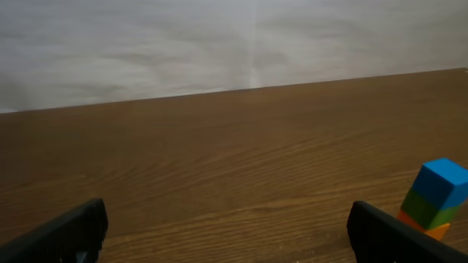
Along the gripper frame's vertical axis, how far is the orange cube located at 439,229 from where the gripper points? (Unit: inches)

down 4.6

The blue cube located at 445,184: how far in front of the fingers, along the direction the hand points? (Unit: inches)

3.8

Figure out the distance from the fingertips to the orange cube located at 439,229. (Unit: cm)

25.0

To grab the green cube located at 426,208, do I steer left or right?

right

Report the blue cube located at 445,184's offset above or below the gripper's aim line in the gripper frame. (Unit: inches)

down 2.4

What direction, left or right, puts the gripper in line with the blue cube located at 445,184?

right

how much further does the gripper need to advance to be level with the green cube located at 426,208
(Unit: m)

0.101

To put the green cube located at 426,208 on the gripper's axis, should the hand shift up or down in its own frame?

down

